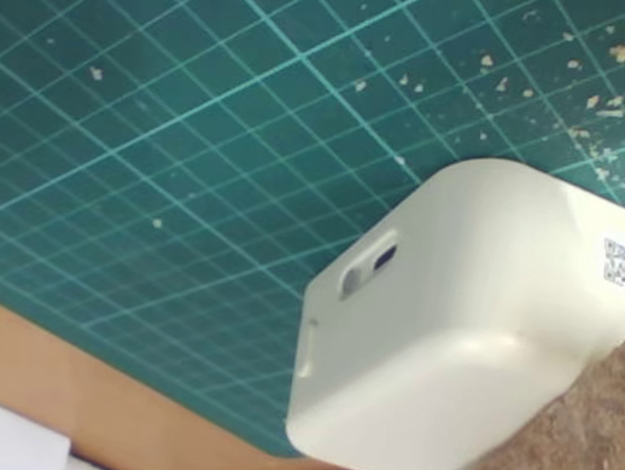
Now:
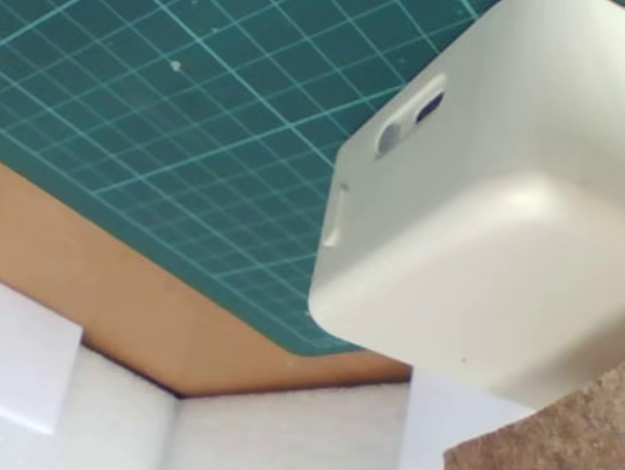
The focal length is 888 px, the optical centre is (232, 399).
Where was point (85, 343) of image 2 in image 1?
[73, 453]
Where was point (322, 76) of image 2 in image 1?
[289, 229]
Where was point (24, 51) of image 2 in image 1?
[20, 214]
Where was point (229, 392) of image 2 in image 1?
out of view
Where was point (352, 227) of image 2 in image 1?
[322, 361]
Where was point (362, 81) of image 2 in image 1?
[324, 231]
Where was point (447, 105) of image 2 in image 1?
[400, 256]
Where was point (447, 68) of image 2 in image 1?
[397, 224]
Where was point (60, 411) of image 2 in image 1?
out of view
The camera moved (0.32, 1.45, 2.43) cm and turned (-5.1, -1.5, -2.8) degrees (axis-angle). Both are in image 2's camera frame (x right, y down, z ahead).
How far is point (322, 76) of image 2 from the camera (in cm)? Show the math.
Same point in image 1: (289, 229)
Lens distortion: small
With the camera's turn undone = (289, 229) rotated by (5.1, 1.5, 2.8) degrees = (324, 149)
Parallax in y = 149 - 76 = 73 px
Pixels from centre = 149 - 399 = -250 px
Depth = (focal length * move down - pixels from centre * move ahead) / parallax = (888 * 1.45 - (-250) * 2.43) / 73 = (1287.6 - (-607.5)) / 73 = 1895.1 / 73 = 26.0 cm
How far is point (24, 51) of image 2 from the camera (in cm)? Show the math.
Same point in image 1: (20, 214)
Lens distortion: small
With the camera's turn undone = (20, 214) rotated by (5.1, 1.5, 2.8) degrees = (51, 121)
Parallax in y = 121 - 51 = 70 px
Pixels from centre = 121 - 399 = -278 px
Depth = (focal length * move down - pixels from centre * move ahead) / parallax = (888 * 1.45 - (-278) * 2.43) / 70 = (1287.6 - (-675.54)) / 70 = 1963.14 / 70 = 28.0 cm
